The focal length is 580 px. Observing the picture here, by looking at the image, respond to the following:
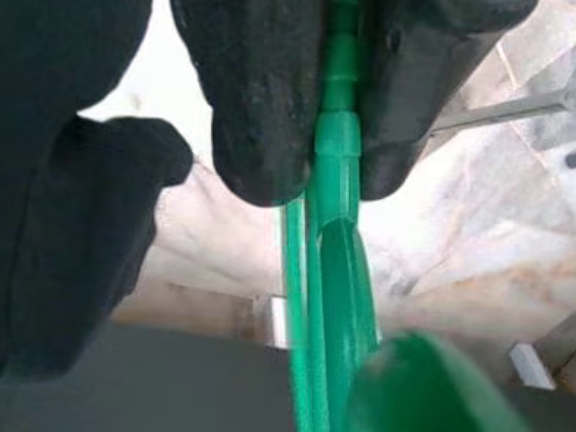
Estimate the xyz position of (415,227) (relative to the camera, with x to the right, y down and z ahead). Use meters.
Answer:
(0.235, 0.021, 1.069)

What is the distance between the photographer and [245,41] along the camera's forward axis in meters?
0.060

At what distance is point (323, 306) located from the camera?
77 millimetres

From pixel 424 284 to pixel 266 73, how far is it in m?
1.135

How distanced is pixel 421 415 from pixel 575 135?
1.057 meters

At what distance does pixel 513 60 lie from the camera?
0.897 m

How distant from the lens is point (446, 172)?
1004 mm

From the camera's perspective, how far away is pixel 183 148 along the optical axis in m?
0.406

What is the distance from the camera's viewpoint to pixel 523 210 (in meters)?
1.064

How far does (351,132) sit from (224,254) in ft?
3.309

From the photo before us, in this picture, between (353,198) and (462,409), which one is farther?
(353,198)

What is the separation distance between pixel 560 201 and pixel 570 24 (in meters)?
0.332

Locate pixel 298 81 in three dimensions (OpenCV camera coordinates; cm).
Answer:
(0.1, -1.5, 6.6)

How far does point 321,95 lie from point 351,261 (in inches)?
0.85

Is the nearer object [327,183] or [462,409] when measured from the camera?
[462,409]

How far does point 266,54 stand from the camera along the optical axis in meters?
0.062

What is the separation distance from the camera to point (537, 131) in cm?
97.2

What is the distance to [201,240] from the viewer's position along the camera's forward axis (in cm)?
105.4

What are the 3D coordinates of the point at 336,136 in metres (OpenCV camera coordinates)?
(0.006, -0.010, 0.077)

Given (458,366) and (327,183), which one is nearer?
(458,366)

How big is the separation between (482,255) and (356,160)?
110.6 cm
